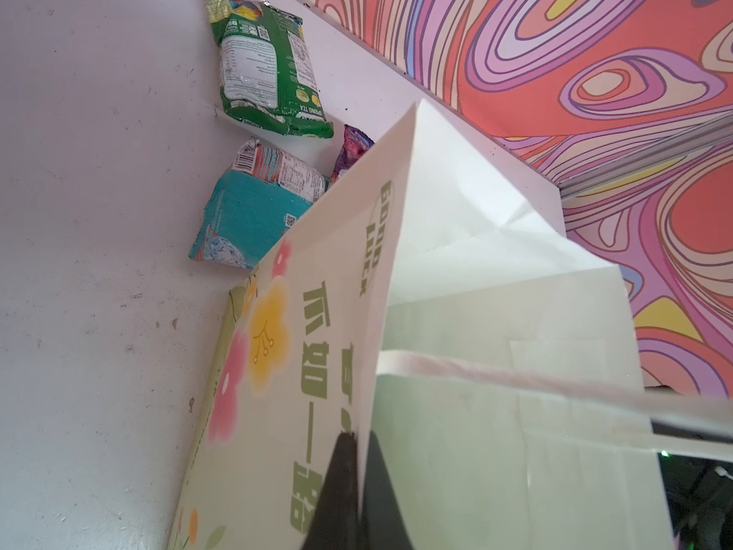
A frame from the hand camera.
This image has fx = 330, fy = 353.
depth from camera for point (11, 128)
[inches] ~8.9 inches
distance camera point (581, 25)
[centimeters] ~51.5 centimeters
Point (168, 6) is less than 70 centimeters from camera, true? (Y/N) Y
